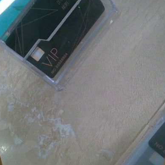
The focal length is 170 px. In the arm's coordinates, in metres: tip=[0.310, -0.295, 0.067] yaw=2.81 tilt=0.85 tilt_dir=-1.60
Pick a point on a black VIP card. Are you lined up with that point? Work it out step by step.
Black VIP card: pixel (57, 34)
Where the gripper would land if lowered vertically: (100, 156)
Gap right in the picture ≈ -0.027 m
Gap up in the picture ≈ 0.102 m
Picture right, in the arm's axes = (cos(yaw), sin(yaw)) = (cos(2.81), sin(2.81)) = (-0.946, 0.326)
Picture up, in the arm's axes = (-sin(yaw), cos(yaw)) = (-0.326, -0.946)
Move = gap right · picture right + gap up · picture up = -0.027 · (-0.946, 0.326) + 0.102 · (-0.326, -0.946) = (-0.008, -0.105) m
Target = tip + move = (0.310, -0.295) + (-0.008, -0.105) = (0.302, -0.400) m
Distance to move = √((-0.008)² + (-0.105)²) = 0.105 m
Lined up (within 0.02 m)? 0.105 ≥ 0.02, so no
